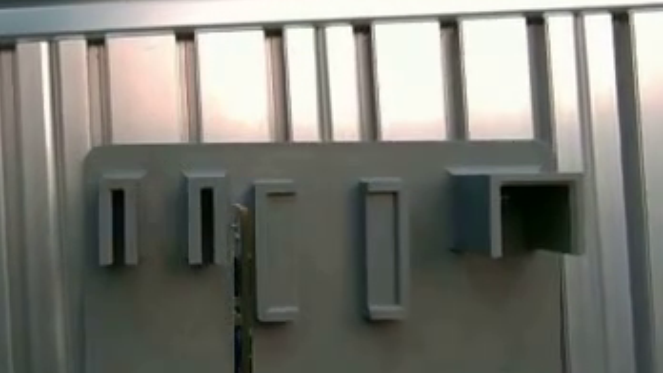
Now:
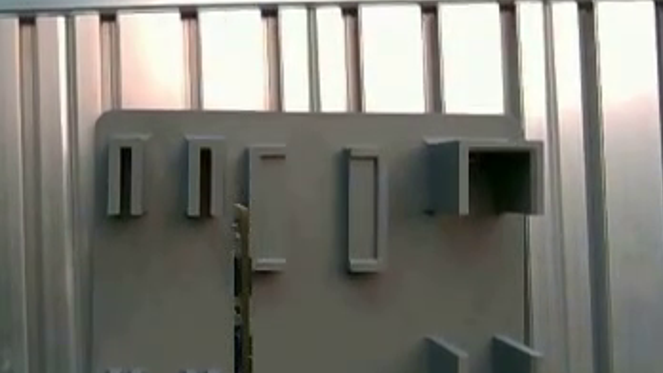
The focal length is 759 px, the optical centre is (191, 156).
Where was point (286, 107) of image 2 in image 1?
[294, 137]
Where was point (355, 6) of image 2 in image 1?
[367, 23]
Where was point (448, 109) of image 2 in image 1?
[472, 135]
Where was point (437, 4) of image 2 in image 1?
[457, 19]
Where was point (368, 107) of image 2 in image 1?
[384, 135]
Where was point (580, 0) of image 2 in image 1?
[614, 12]
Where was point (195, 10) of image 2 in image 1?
[192, 31]
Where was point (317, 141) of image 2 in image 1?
[329, 175]
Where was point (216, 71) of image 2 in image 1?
[216, 99]
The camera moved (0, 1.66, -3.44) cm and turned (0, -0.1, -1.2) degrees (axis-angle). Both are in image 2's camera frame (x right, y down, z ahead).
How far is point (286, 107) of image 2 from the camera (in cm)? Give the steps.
Match in image 1: (294, 137)
Lens distortion: small
With the camera's turn undone = (294, 137) rotated by (0, 0.1, 1.2) degrees = (296, 139)
Shift in y = 139 − 107 = 32 px
Pixels from centre = 139 − 156 = -17 px
Depth = (focal length × move down − pixels from centre × move ahead) / shift = (759 × 1.66 − (-17) × (-3.44)) / 32 = (1259.94 − 58.48) / 32 = 1201.46 / 32 = 37.5 cm
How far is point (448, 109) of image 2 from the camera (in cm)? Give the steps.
Match in image 1: (472, 135)
Lens distortion: small
With the camera's turn undone = (472, 135) rotated by (0, 0.1, 1.2) degrees = (474, 141)
Shift in y = 141 − 109 = 32 px
Pixels from centre = 141 − 156 = -15 px
Depth = (focal length × move down − pixels from centre × move ahead) / shift = (759 × 1.66 − (-15) × (-3.44)) / 32 = (1259.94 − 51.6) / 32 = 1208.34 / 32 = 37.8 cm
